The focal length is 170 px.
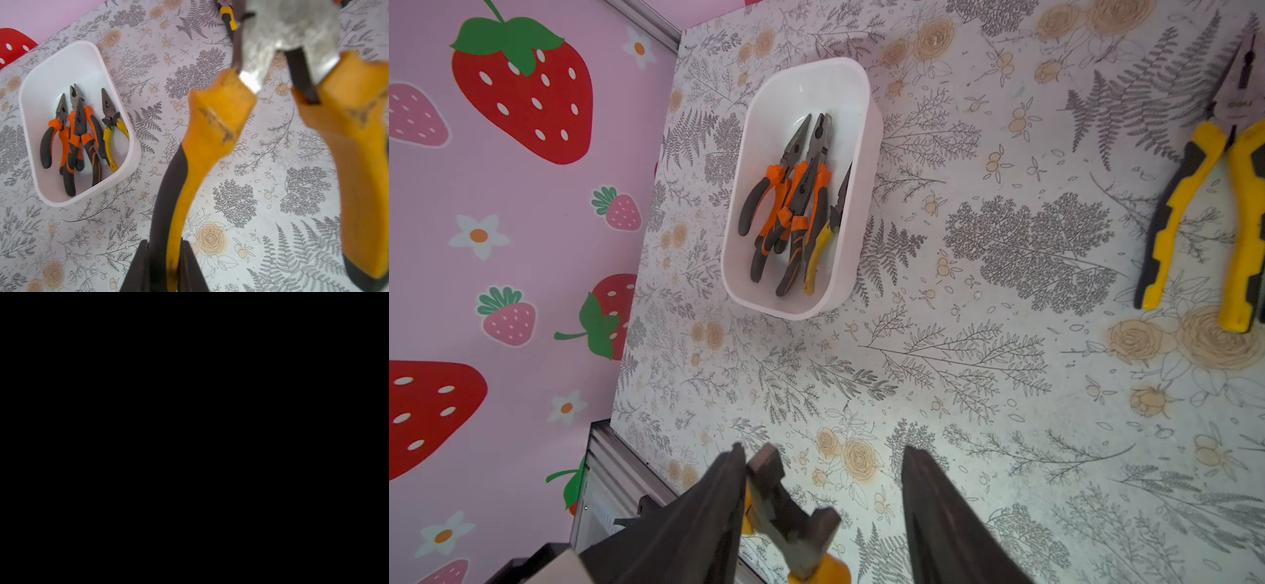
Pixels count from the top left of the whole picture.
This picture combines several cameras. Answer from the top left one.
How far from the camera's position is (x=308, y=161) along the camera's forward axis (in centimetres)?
25.5

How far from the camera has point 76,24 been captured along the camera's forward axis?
356 millimetres

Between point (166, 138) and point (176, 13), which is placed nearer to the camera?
point (166, 138)

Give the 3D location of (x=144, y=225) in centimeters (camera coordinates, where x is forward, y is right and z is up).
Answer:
(24.6, -7.7, -11.3)

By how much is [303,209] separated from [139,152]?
0.767ft

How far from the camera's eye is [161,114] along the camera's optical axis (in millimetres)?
286

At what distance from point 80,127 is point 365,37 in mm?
455

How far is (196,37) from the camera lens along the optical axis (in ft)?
1.032

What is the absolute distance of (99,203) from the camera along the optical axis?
25.9cm

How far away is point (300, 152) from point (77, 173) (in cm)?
35.0

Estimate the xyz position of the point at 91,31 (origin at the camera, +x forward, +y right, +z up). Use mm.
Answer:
(345, -226, 234)

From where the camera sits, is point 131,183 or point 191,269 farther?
point 131,183

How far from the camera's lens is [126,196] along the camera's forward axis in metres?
0.259

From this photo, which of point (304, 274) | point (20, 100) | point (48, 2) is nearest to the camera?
point (304, 274)

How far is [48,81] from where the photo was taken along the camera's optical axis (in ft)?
0.910

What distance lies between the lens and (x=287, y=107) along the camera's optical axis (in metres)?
0.274

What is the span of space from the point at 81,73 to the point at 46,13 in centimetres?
19.1
